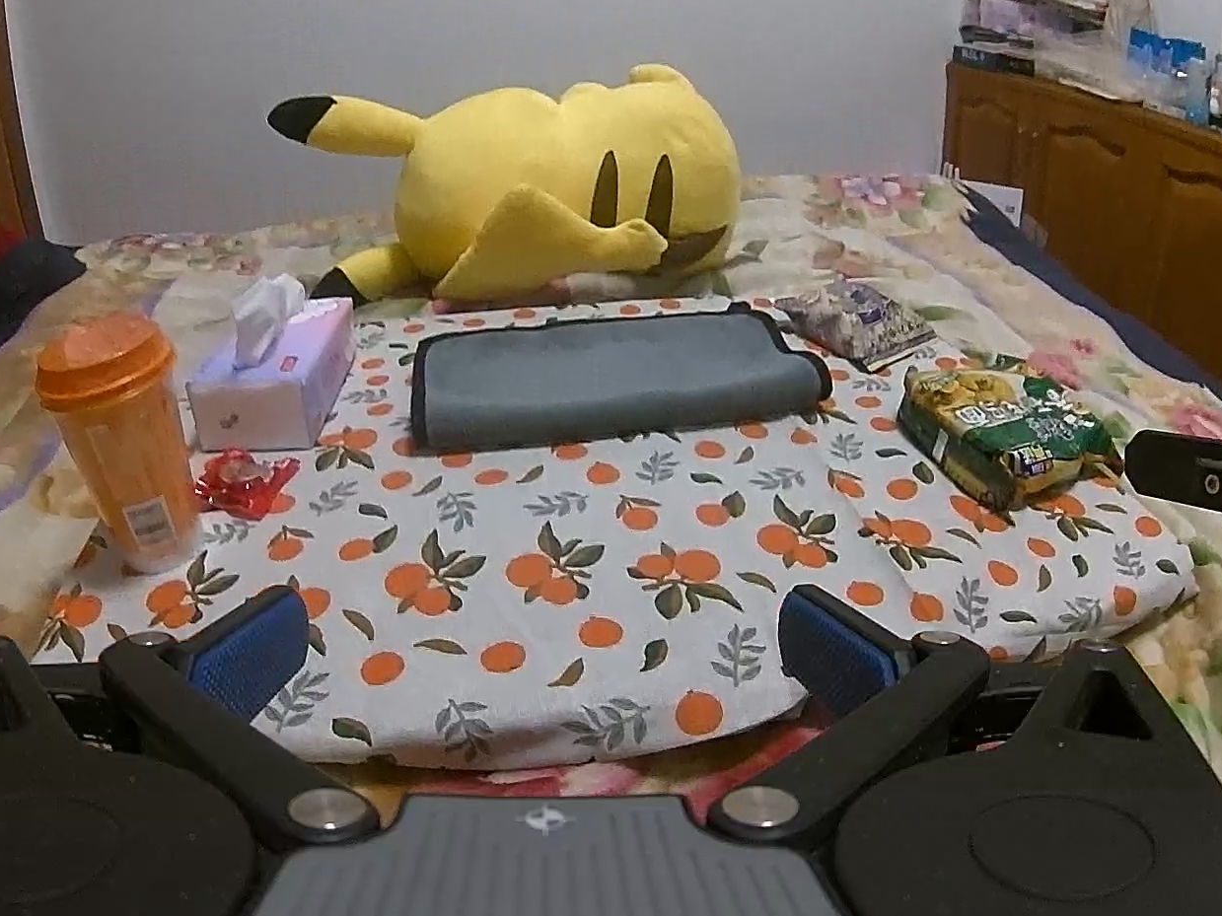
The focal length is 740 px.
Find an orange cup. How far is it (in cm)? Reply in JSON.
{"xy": [118, 431], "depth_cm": 33.2}
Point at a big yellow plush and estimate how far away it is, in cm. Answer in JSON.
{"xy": [572, 184], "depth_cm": 74.5}
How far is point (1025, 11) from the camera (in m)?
1.383
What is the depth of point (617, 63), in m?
1.676
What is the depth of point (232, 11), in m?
1.480
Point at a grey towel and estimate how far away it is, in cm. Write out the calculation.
Location: (616, 377)
Endpoints: (410, 398), (817, 356)
Apparent span = sqrt((817 - 410)^2 + (398 - 356)^2) = 409 px
Real span ≈ 29.9 cm
Distance = focal length * real span / apparent span = 740 * 29.9 / 409 = 54.1 cm
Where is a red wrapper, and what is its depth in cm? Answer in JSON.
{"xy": [244, 482], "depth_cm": 44.1}
